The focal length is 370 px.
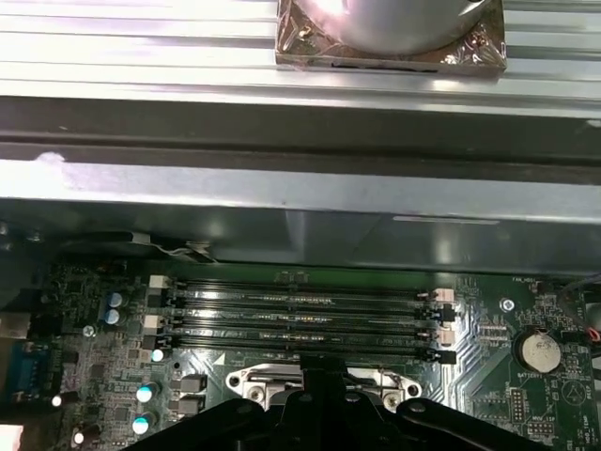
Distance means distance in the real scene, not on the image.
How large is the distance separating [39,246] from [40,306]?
0.048 m

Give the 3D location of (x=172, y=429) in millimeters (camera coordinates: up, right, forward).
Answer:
(-51, -32, 94)

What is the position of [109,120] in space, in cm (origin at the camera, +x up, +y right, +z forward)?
(2.0, -3.4, 6.5)

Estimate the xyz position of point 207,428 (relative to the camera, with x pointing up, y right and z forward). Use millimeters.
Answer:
(-51, -24, 95)

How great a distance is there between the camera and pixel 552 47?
265 millimetres

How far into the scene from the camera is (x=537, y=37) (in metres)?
0.266

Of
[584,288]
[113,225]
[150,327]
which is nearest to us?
[113,225]

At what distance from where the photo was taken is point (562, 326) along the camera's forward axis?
0.665ft

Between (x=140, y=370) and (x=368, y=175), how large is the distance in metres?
0.190

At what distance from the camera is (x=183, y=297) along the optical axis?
206 mm

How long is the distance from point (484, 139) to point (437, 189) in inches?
0.47

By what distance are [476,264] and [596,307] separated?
0.105 metres

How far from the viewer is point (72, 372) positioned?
201 mm

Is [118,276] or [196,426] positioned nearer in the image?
[196,426]

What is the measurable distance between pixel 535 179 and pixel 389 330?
0.152 m

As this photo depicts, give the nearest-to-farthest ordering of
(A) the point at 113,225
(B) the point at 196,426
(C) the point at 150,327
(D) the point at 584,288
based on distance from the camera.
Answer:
(B) the point at 196,426, (A) the point at 113,225, (C) the point at 150,327, (D) the point at 584,288

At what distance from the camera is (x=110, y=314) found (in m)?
0.200

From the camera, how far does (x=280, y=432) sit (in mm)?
95

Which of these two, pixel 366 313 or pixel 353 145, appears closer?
pixel 353 145

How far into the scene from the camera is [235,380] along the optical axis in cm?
20.0

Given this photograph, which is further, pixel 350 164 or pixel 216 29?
pixel 216 29

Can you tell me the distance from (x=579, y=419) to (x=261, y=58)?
0.292 meters

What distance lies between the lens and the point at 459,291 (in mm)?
208
